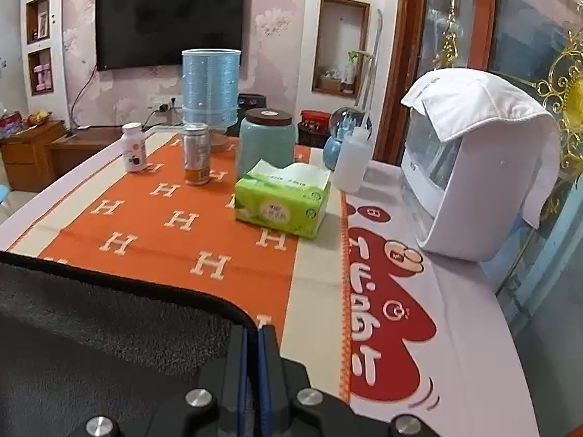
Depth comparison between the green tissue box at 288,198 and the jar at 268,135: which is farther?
the jar
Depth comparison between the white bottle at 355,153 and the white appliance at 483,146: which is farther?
the white bottle
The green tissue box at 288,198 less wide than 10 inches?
yep
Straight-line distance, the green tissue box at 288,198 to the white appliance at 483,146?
~11.5 inches
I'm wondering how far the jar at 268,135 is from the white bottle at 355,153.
~6.9 inches
